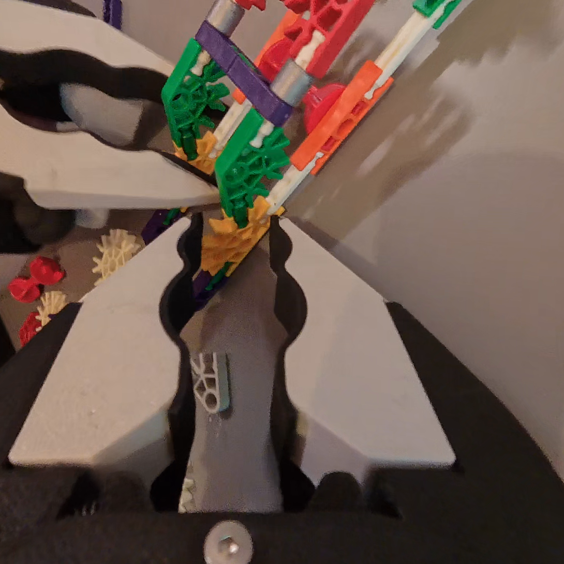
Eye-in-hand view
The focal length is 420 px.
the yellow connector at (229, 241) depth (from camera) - 151 mm.
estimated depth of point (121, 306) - 89 mm.
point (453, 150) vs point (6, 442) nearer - Point (6, 442).
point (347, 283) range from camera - 103 mm.
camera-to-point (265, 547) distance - 52 mm.
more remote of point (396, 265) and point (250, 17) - Point (250, 17).
